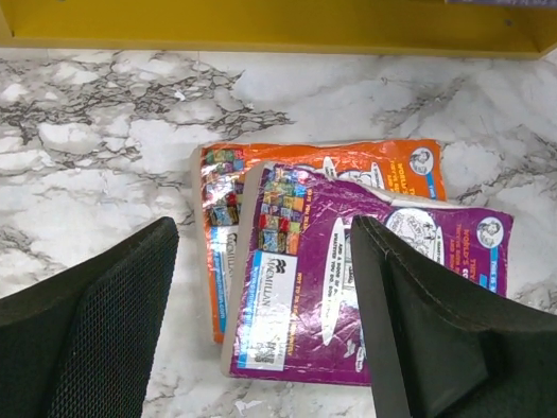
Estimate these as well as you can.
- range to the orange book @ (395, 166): 363 mm.
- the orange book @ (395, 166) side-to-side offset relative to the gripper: Right: 95 mm.
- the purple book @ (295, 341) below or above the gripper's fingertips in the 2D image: Below.
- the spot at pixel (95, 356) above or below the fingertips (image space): Below.
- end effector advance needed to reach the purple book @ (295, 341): 16 mm.
